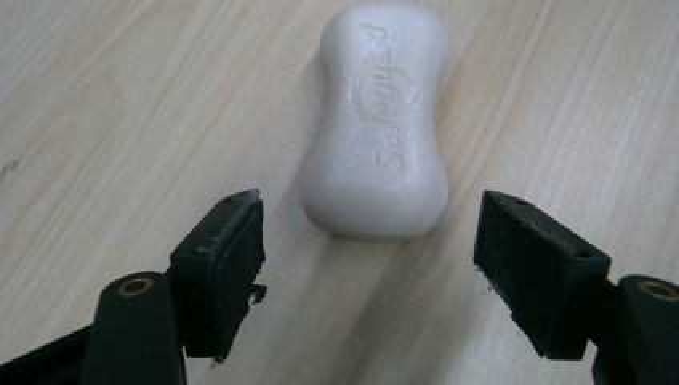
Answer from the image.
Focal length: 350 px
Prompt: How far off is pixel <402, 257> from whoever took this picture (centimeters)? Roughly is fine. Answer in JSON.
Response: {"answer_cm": 13}

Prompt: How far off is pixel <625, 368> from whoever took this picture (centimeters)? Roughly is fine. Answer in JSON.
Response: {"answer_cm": 6}

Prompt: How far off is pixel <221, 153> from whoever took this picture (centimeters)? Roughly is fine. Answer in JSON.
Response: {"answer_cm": 15}

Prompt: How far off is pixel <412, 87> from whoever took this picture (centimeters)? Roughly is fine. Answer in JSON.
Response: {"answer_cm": 12}

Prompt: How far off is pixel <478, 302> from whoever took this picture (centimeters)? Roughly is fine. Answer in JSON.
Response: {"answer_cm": 13}

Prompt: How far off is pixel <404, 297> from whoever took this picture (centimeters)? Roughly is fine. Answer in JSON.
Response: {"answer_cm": 13}

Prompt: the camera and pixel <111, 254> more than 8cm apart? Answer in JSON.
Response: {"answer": true}

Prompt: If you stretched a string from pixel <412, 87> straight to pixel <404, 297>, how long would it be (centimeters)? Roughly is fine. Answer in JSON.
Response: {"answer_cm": 8}

